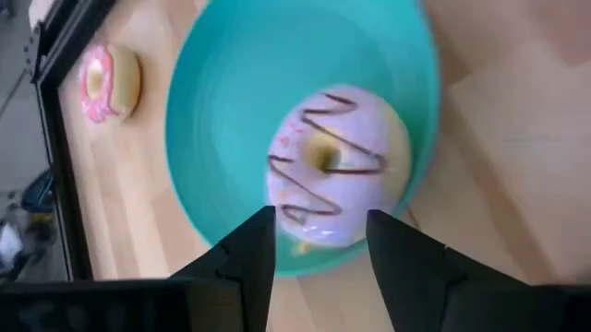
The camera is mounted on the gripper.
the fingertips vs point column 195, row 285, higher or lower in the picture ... higher
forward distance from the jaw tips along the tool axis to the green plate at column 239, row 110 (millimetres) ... 126
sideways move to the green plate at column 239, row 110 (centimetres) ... 5.4 left
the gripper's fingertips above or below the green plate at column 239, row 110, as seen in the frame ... below
